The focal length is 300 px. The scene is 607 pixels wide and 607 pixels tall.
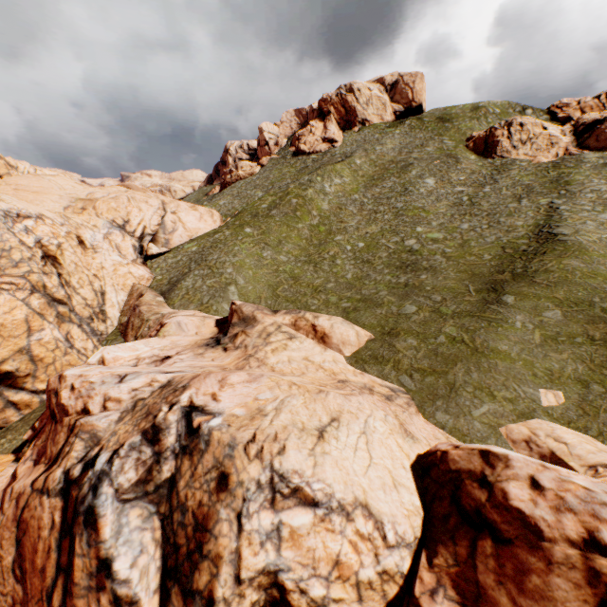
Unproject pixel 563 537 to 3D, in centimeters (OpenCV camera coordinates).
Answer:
(599, 538, 698)

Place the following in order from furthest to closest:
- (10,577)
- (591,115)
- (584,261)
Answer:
1. (591,115)
2. (584,261)
3. (10,577)

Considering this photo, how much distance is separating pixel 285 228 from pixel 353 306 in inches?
722

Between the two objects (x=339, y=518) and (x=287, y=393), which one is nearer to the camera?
(x=339, y=518)

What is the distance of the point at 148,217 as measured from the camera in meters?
38.3

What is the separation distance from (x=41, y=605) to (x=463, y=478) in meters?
13.7

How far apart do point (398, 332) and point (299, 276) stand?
14.2 m

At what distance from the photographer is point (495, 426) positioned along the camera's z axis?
1389 centimetres

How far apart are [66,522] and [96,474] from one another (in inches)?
76.9

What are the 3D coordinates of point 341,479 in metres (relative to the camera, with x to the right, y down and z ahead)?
(1.13, 5.15, 8.89)

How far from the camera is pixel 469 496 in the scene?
28.0ft

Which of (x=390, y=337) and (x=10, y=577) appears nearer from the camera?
(x=10, y=577)

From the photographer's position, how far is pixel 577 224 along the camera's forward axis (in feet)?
87.2

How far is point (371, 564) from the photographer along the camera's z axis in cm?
829

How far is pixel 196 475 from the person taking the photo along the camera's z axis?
30.7 ft

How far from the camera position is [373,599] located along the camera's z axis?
8.03m

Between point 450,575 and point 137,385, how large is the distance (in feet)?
42.3

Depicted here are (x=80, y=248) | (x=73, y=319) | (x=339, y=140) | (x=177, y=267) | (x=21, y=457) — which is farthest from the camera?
(x=339, y=140)

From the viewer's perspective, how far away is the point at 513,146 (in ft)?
159

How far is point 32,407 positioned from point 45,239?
12901mm

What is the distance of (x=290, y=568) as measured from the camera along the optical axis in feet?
25.9

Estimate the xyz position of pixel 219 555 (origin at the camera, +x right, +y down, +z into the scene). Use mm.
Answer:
(-2213, 6637, 8000)

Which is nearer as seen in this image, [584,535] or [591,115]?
[584,535]
